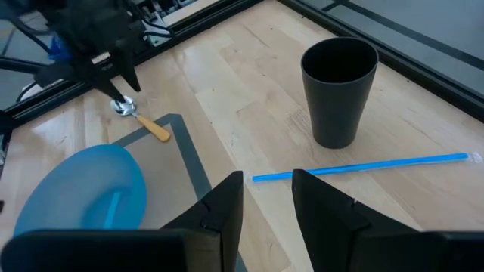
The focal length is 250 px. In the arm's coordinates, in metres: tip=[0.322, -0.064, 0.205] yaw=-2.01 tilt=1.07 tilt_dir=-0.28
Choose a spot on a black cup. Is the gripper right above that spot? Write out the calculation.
Black cup: at (340, 60)
Spot straight below the gripper: (307, 270)
Offset right in the image ≈ 0.081 m
Offset up in the image ≈ 0.199 m
Image right, in the arm's axes = (cos(yaw), sin(yaw)) = (cos(-2.01), sin(-2.01)) = (-0.425, -0.905)
Image up, in the arm's axes = (-sin(yaw), cos(yaw)) = (0.905, -0.425)
Move = offset right · image right + offset up · image up = 0.081 · (-0.425, -0.905) + 0.199 · (0.905, -0.425) = (0.146, -0.158) m
Target = tip + move = (0.322, -0.064) + (0.146, -0.158) = (0.468, -0.222) m
Length of the move = √(0.146² + (-0.158)²) = 0.215 m
Lined up (within 0.02 m)? 0.215 ≥ 0.02, so no
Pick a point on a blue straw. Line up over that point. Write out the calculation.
Blue straw: at (449, 158)
Spot straight below the gripper: (307, 270)
Offset right in the image ≈ 0.185 m
Offset up in the image ≈ 0.108 m
Image right, in the arm's axes = (cos(yaw), sin(yaw)) = (cos(-2.01), sin(-2.01)) = (-0.425, -0.905)
Image up, in the arm's axes = (-sin(yaw), cos(yaw)) = (0.905, -0.425)
Move = offset right · image right + offset up · image up = 0.185 · (-0.425, -0.905) + 0.108 · (0.905, -0.425) = (0.019, -0.213) m
Target = tip + move = (0.322, -0.064) + (0.019, -0.213) = (0.341, -0.277) m
Length of the move = √(0.019² + (-0.213)²) = 0.214 m
Lined up before moving (within 0.02 m)? 0.214 ≥ 0.02, so no
